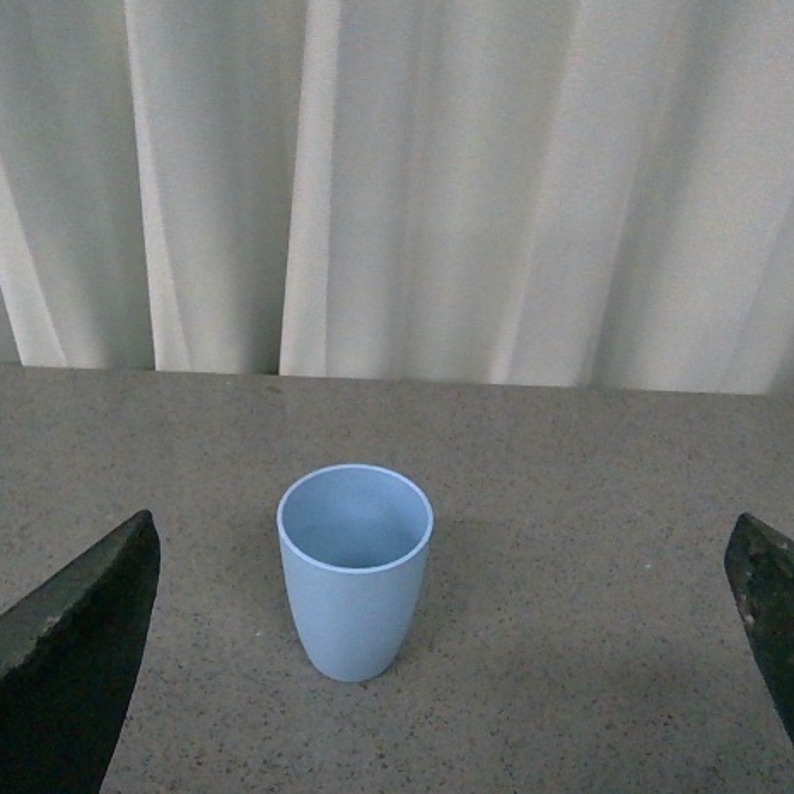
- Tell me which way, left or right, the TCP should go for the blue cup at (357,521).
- Left
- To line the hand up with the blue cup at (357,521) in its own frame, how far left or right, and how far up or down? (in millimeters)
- Left by 17 millimeters / down by 195 millimeters
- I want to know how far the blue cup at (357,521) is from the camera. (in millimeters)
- 399 millimeters
